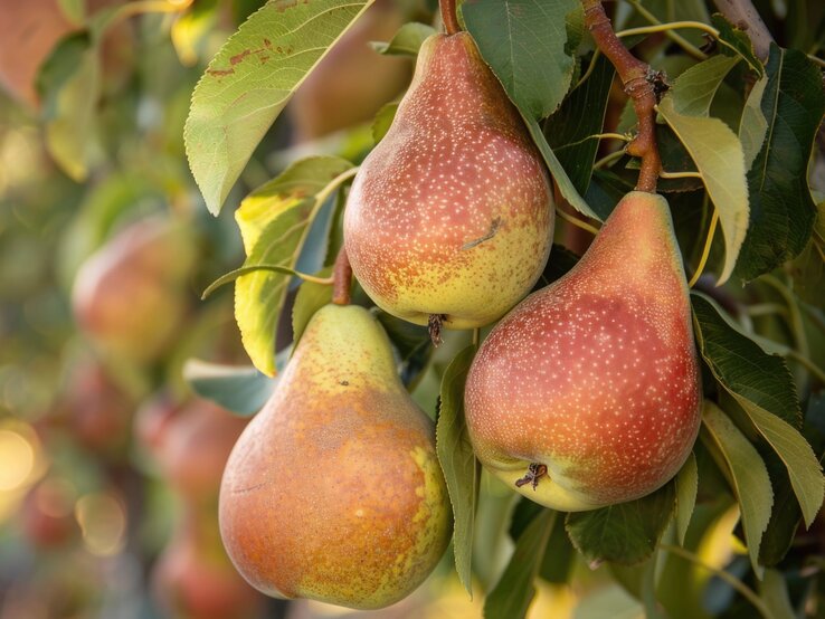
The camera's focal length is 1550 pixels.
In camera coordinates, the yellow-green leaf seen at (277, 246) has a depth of 55.0 cm.
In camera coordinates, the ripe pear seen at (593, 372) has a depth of 43.5 cm.
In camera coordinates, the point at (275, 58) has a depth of 48.4 cm.
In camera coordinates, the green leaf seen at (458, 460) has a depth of 48.1 cm.
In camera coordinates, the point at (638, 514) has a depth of 51.6 cm.
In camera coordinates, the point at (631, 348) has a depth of 43.7 cm.
